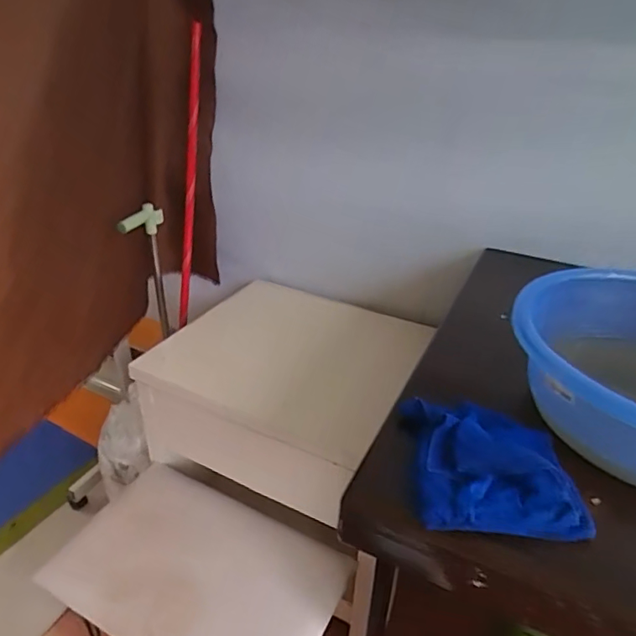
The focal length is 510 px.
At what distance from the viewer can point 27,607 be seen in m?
1.12

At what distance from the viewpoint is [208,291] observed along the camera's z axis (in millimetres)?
1376

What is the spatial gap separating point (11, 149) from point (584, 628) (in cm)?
102.9

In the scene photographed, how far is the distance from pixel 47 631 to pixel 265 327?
79.7 centimetres

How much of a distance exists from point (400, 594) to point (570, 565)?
561 millimetres

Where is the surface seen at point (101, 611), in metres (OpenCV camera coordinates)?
(-0.356, 0.481, 0.839)

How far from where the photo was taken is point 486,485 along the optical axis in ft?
1.53

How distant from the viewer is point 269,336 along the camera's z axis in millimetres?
1084

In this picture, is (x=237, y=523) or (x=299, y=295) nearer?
(x=237, y=523)

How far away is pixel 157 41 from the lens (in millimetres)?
1055

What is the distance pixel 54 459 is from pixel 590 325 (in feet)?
4.98

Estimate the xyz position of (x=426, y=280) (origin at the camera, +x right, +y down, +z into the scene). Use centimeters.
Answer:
(24.1, -8.3, 113.3)

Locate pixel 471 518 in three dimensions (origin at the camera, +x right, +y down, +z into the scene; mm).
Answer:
(134, 174, 444)

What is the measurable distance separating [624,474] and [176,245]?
113.8cm

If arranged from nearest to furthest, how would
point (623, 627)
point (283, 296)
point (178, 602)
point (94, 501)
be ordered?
1. point (623, 627)
2. point (178, 602)
3. point (283, 296)
4. point (94, 501)

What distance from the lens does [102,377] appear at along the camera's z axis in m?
1.56

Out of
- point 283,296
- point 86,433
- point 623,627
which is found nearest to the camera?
point 623,627

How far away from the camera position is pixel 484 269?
1.08 meters

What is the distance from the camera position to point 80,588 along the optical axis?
87.0cm

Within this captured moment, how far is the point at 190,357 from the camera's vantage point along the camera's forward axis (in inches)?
40.06

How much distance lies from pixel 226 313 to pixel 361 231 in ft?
2.17

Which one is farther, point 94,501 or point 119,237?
point 94,501

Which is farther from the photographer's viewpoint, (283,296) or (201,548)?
(283,296)
